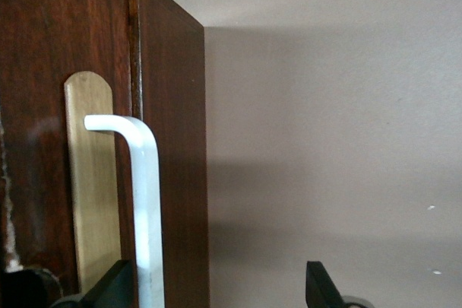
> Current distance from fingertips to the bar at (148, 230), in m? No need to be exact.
From the end effector fingertips to the bar at (148, 230) it is 0.05 metres.
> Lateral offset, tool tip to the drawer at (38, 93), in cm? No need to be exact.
Centering the tool tip on the drawer at (38, 93) calls for a sideways translation of 7 centimetres to the left.
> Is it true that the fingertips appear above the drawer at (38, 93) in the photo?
No.
